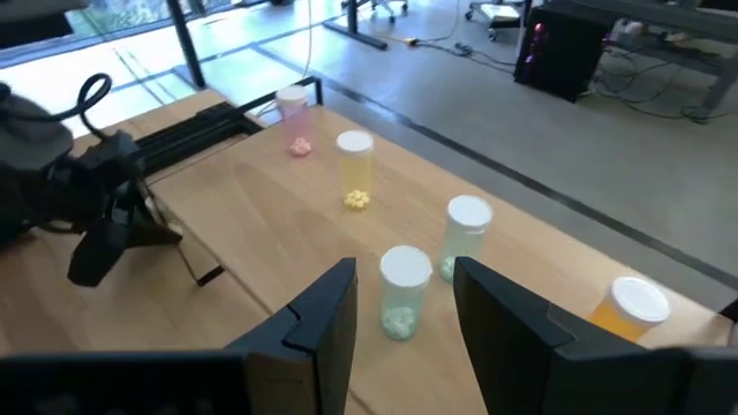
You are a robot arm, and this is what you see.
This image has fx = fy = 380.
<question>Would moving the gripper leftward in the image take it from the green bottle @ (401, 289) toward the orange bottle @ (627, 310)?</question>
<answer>no</answer>
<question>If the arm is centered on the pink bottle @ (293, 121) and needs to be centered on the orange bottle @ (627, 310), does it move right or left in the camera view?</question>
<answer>right</answer>
